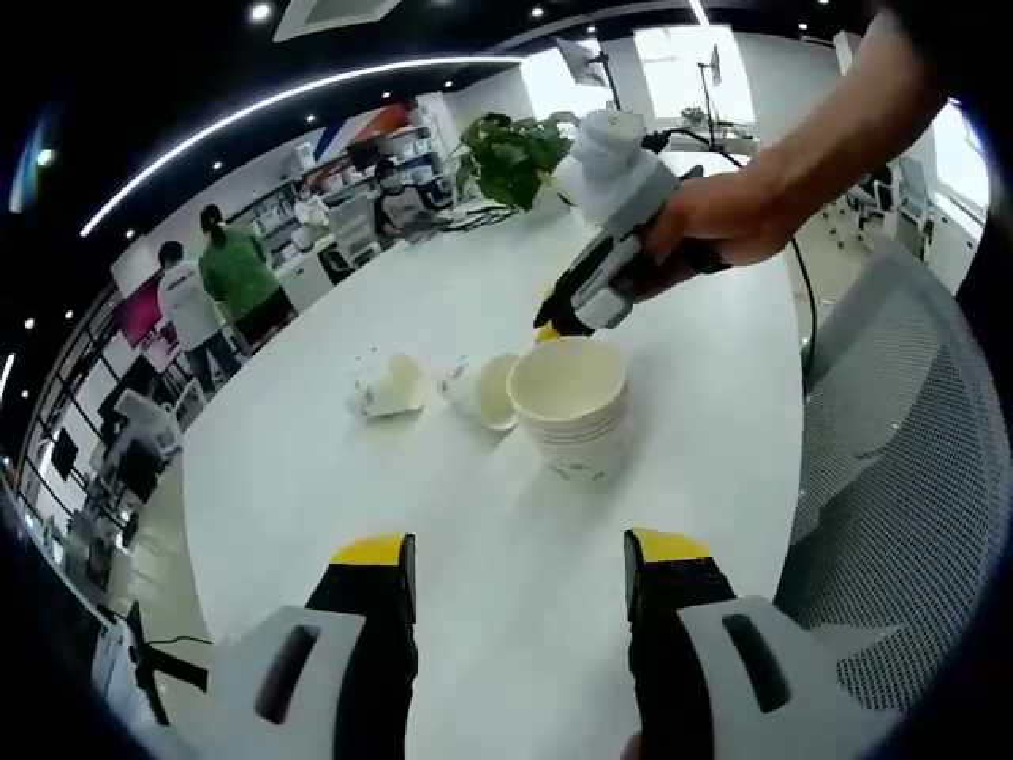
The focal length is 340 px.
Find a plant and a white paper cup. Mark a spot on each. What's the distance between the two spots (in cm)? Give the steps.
Plant: at (512, 159), depth ~ 63.5 cm
White paper cup: at (472, 387), depth ~ 30.9 cm
Difference across the image ~ 50.5 cm
Depth difference = 63.5 - 30.9 = 32.6 cm
Distance = sqrt(difference across the image**2 + depth difference**2) = sqrt(50.5**2 + 32.6**2) = 60.1 cm
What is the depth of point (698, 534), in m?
0.200
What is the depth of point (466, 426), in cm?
35.0
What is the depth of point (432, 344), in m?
0.496
